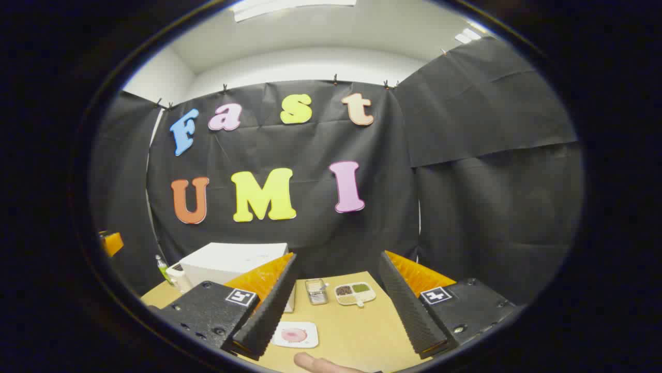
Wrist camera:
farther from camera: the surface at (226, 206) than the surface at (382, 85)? No
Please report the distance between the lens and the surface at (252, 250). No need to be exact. The depth is 24 inches.
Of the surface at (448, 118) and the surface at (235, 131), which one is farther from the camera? The surface at (235, 131) is farther.
